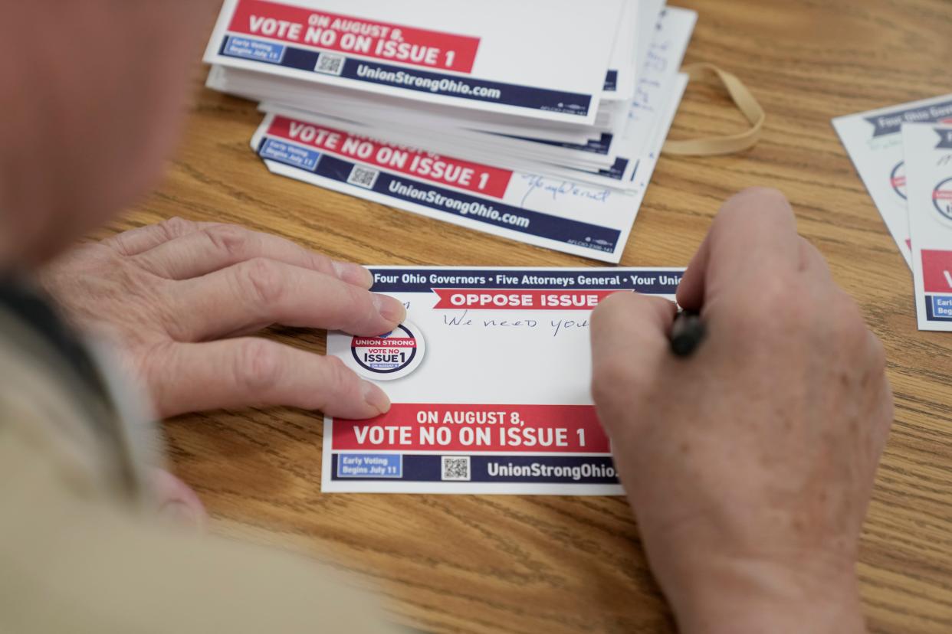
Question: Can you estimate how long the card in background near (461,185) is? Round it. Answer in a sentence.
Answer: It's 0.15 m long.

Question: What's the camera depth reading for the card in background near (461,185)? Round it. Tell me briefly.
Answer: 0.48 m from the camera.

